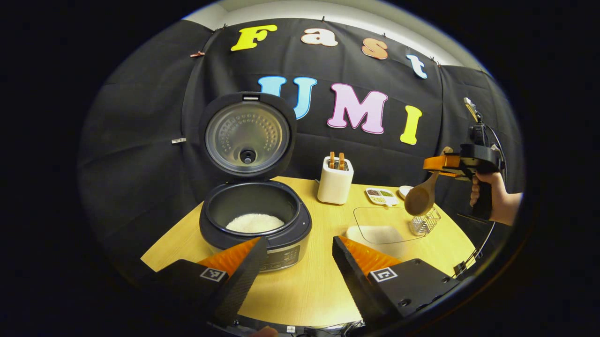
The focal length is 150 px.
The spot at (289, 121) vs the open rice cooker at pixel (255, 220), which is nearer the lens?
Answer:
The spot at (289, 121)
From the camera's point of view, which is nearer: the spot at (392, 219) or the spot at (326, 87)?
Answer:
The spot at (392, 219)
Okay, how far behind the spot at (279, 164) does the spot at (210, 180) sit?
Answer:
441mm
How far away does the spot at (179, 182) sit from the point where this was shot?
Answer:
720mm
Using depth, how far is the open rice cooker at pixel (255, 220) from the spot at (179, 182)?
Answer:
722mm
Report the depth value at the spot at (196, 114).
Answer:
699mm
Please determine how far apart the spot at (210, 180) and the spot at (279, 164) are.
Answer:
687mm
